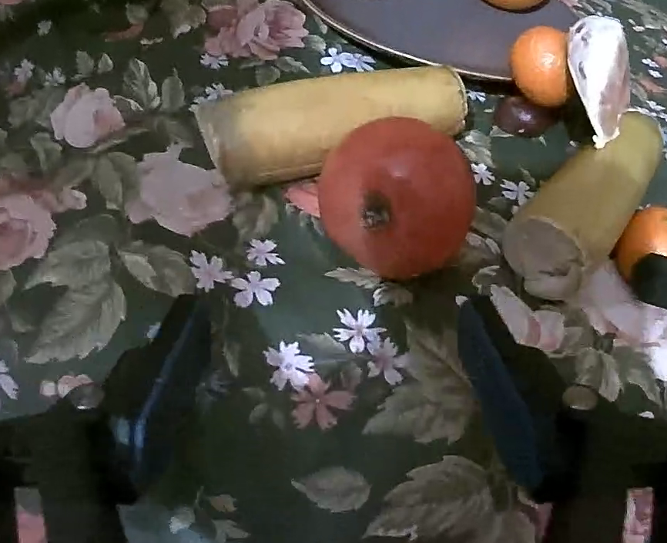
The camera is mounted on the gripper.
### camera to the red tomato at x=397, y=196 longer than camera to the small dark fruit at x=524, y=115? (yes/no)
No.

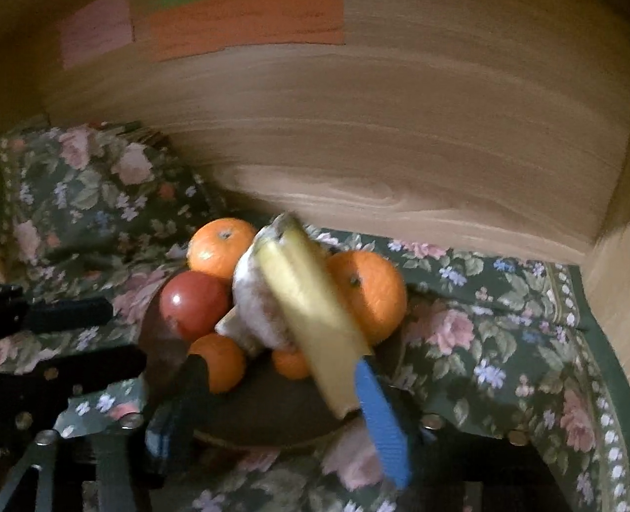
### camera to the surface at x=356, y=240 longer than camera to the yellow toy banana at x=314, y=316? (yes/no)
Yes.

